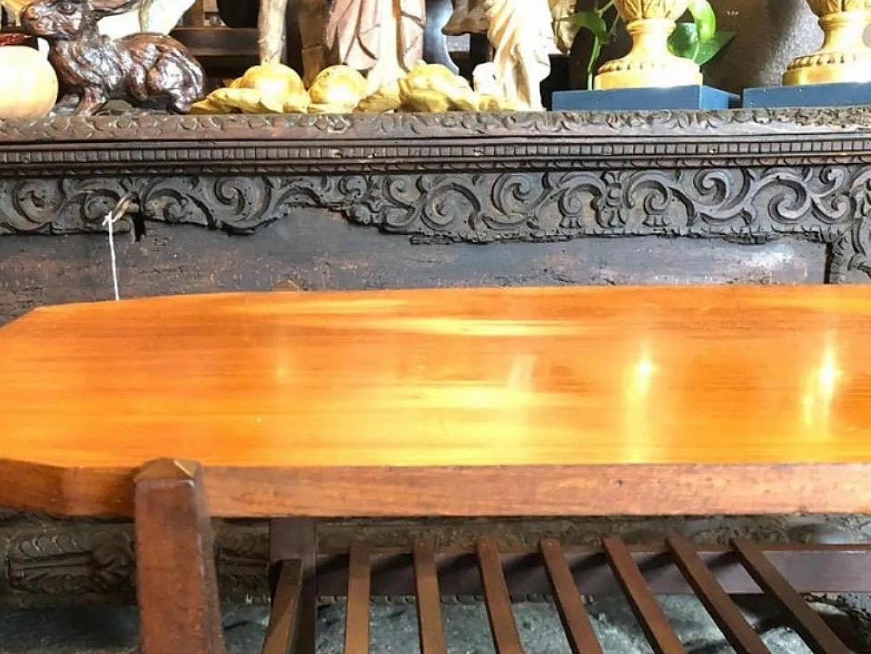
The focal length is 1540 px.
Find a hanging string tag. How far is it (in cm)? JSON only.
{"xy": [111, 234], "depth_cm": 132.8}
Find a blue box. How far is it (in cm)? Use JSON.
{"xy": [643, 100], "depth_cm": 129.2}
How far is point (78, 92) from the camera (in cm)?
135.1
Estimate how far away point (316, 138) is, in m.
1.268
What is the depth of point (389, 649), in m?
1.389
